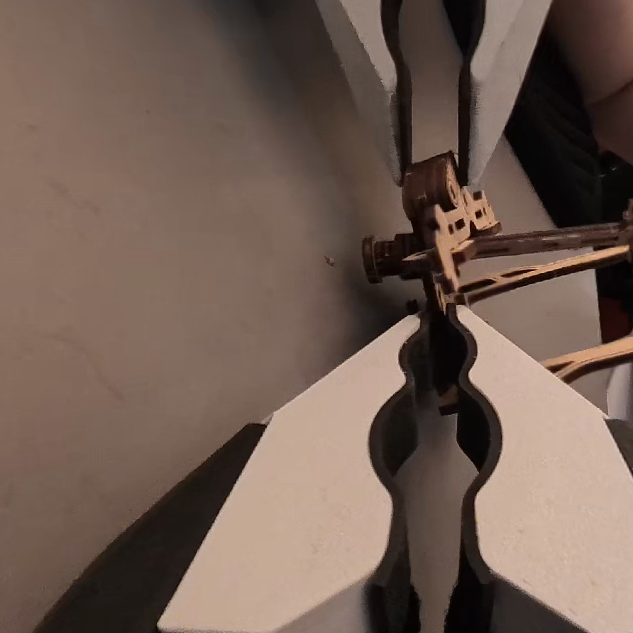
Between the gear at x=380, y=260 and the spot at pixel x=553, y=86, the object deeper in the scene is the spot at pixel x=553, y=86.
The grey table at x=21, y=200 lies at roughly 4.3 inches from the camera.
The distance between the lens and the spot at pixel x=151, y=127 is 5.2 inches.
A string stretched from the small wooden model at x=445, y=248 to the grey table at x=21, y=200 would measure 3.3 inches.
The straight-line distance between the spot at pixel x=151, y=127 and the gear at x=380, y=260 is 2.4 inches.
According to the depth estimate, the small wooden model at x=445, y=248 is 5.4 inches from the camera.
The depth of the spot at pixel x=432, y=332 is 5.3 inches.
